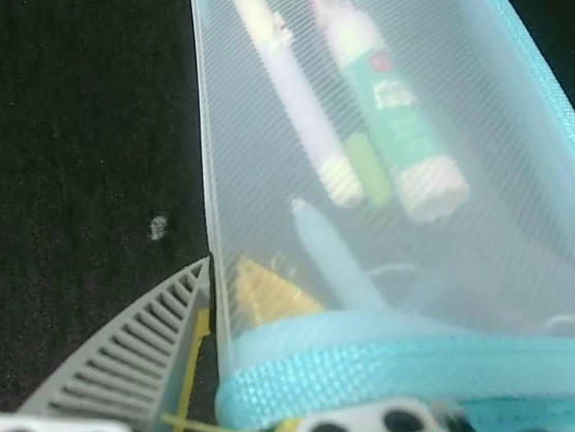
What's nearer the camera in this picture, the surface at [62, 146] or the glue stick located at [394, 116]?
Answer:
Closer: the glue stick located at [394, 116]
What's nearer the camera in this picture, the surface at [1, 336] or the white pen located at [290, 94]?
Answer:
Closer: the white pen located at [290, 94]
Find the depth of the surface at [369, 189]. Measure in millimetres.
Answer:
It's 173 millimetres away.
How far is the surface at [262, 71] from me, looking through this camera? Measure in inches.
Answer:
Close to 7.4 inches.
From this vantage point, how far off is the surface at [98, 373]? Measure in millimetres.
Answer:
78 millimetres, roughly.
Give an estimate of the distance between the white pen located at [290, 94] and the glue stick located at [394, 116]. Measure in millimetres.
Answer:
My estimate is 41 millimetres.
